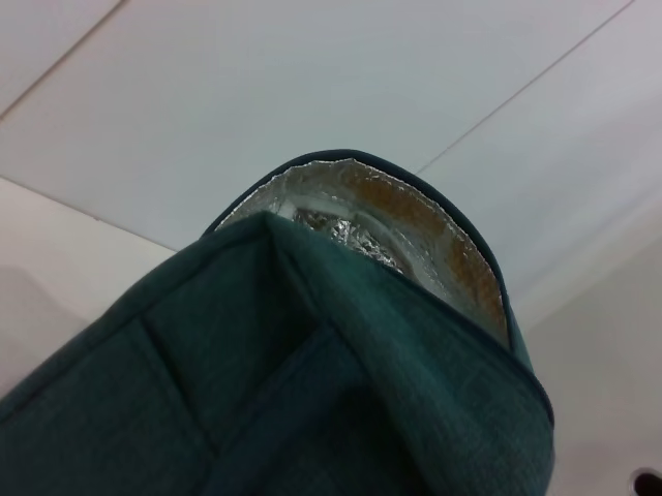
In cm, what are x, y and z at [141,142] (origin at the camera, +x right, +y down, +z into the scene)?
(-12.5, -7.4, 43.0)

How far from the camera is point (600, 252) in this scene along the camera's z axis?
4.483 feet

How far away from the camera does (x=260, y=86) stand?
1.467 feet

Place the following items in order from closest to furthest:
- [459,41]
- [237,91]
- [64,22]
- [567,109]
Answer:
1. [64,22]
2. [237,91]
3. [459,41]
4. [567,109]

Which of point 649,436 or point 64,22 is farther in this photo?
point 649,436

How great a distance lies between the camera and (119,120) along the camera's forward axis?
40.7cm

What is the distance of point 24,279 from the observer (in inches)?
13.68

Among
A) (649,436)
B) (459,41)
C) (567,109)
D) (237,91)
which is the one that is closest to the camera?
(237,91)

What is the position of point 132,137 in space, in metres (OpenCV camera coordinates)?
(-0.128, -0.076, 0.424)

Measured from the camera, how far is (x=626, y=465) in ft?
4.98

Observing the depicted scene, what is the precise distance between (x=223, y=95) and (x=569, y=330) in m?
1.41

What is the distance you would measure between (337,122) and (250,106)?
93 millimetres

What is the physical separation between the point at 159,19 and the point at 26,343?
0.637ft

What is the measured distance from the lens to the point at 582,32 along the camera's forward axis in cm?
61.4

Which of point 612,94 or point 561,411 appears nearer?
point 612,94

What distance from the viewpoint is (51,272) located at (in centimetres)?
37.4

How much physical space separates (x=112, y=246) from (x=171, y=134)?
0.306 ft

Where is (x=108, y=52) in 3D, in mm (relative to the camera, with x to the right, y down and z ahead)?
(-124, -115, 365)

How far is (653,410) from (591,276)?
355 mm

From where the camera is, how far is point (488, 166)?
74.2cm

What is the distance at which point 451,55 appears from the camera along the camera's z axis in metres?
0.54

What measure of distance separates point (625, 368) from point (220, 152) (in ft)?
4.60
